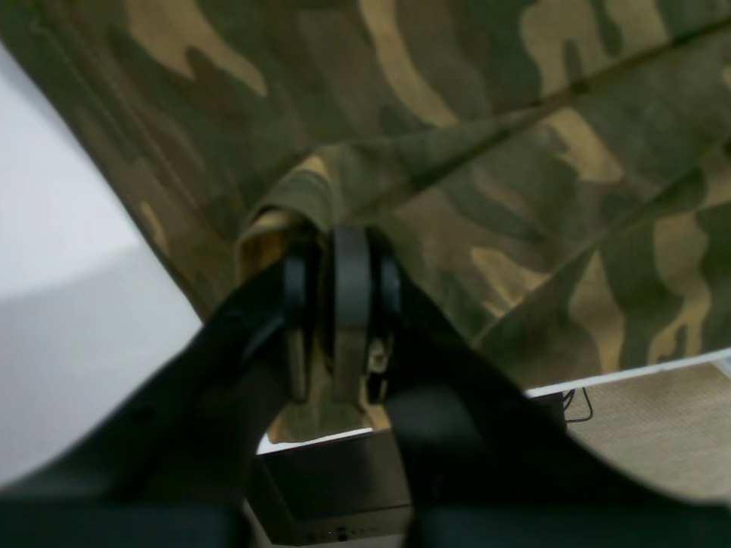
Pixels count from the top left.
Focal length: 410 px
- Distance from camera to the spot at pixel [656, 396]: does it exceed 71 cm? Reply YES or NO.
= YES.
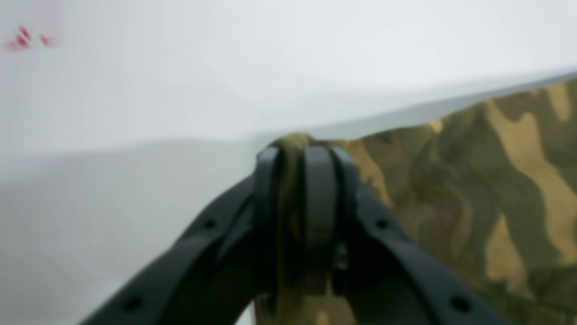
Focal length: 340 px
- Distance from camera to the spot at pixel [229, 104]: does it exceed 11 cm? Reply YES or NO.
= YES.
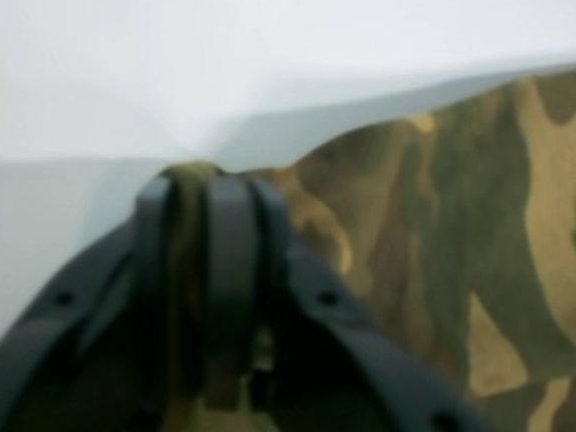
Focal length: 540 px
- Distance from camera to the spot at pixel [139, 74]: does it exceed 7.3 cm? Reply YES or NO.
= YES.
